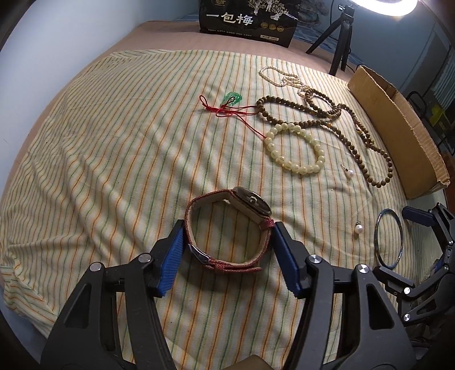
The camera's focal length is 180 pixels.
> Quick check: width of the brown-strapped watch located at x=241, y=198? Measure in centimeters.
5.8 centimeters.
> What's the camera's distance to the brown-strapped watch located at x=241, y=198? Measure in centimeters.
11.6 centimeters.
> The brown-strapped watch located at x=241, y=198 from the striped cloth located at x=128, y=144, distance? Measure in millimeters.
113 millimeters.
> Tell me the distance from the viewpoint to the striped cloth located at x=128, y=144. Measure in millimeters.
141 millimeters.
